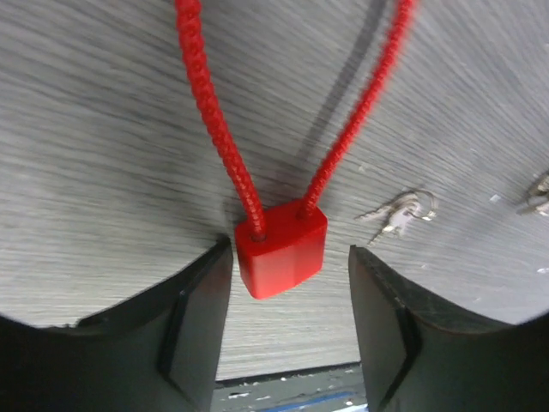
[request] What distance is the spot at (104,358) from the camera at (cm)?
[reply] Its depth is about 5.1 cm.
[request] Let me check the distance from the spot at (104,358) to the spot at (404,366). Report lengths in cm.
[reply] About 5.0 cm apart.
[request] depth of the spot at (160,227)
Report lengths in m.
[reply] 0.130 m or so.
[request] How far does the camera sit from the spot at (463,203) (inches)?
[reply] The spot at (463,203) sits about 7.9 in away.
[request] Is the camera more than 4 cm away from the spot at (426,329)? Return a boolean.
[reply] True
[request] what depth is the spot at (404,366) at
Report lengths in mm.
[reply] The spot at (404,366) sits about 67 mm away.
